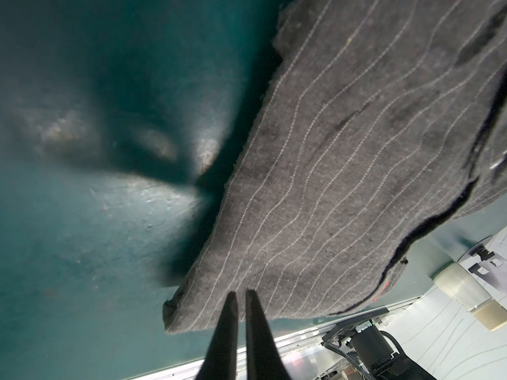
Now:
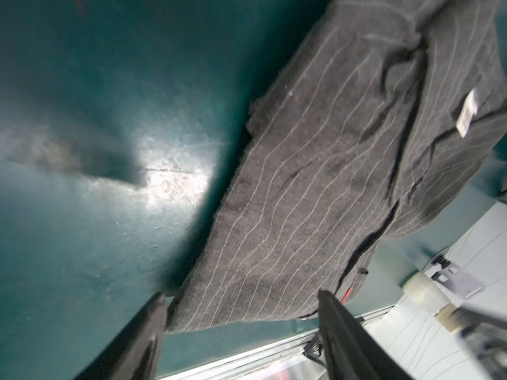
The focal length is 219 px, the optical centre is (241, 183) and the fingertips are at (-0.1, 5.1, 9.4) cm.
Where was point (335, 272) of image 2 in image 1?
[380, 264]
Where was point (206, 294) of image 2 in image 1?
[216, 288]
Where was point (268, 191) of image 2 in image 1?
[301, 150]
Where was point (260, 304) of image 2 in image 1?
[283, 300]
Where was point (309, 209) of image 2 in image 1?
[356, 178]
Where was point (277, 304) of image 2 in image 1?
[304, 300]
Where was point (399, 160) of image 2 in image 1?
[500, 106]
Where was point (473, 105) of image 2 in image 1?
out of view
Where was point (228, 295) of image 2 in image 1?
[244, 288]
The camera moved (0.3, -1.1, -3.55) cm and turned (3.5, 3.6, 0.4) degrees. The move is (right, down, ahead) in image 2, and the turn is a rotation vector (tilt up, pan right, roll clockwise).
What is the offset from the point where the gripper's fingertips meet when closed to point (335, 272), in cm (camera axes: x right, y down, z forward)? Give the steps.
In image 1: (380, 264)
Lens distortion: small
With the camera's turn undone = (380, 264) rotated by (-3.5, -3.6, -0.4) degrees = (365, 275)
Parallax in x = 365 - 335 = 30 px
Pixels from centre = 365 - 241 = 124 px
Depth = (focal length × move right - pixels from centre × move ahead) / parallax = (219 × 0.3 - 124 × (-3.55)) / 30 = (65.7 - (-440.2)) / 30 = 505.9 / 30 = 16.9 cm
Right of the camera ≈ 7.2 cm
Down from the camera ≈ 6.4 cm
Offset = (right, down, depth) - fingertips = (7.2, 6.4, 16.9) - (-0.1, 5.1, 9.4) = (7.3, 1.3, 7.5) cm
Is that point where the fingertips would close? no
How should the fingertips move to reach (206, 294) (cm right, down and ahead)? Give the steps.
In image 1: (216, 288)
Lens distortion: small, but non-square pixels can throw off triangulation
Estimated depth ≈ 14.3 cm
Right of the camera ≈ -2.3 cm
Down from the camera ≈ 6.8 cm
Offset = (right, down, depth) - fingertips = (-2.3, 6.8, 14.3) - (-0.1, 5.1, 9.4) = (-2.2, 1.7, 4.9) cm
Is that point where the fingertips would close? no
